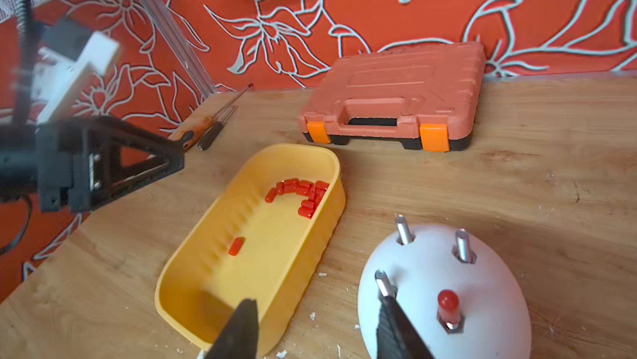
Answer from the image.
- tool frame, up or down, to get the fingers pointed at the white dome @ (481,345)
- It's down in the gripper's frame.
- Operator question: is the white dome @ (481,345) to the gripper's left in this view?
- No.
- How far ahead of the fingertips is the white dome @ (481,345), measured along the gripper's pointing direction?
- Estimated 1.8 in.
